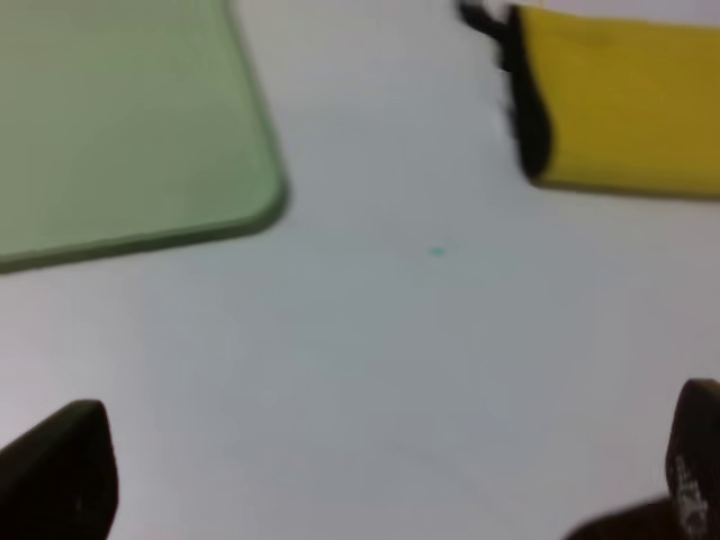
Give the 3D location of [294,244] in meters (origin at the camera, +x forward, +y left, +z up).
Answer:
(0.392, 0.037, 0.012)

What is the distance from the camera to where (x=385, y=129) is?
17.30 inches

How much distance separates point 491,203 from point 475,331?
3.47 inches

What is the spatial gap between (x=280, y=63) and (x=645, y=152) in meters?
0.245

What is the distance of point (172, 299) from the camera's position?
36.8 centimetres

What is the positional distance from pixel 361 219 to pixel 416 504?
6.39 inches

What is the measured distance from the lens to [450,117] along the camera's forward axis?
452 millimetres

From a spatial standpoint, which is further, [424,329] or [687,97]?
[687,97]

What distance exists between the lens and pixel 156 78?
0.434 meters

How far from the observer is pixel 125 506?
1.044ft

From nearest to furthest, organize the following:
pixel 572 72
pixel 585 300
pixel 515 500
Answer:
pixel 515 500, pixel 585 300, pixel 572 72

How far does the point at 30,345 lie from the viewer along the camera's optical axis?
348 mm

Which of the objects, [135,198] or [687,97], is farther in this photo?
[687,97]

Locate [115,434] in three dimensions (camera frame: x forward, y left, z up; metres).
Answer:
(0.333, 0.117, -0.081)

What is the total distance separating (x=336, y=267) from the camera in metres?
0.389

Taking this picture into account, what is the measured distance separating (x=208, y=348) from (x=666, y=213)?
0.296 meters

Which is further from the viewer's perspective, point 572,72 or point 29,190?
point 572,72

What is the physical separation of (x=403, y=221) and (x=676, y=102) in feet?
0.716

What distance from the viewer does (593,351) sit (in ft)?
1.270

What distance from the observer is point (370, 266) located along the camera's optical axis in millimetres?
392

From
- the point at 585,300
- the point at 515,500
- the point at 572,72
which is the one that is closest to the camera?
the point at 515,500

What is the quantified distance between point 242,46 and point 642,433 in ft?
1.114

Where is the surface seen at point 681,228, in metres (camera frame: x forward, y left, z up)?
(0.435, -0.203, 0.023)
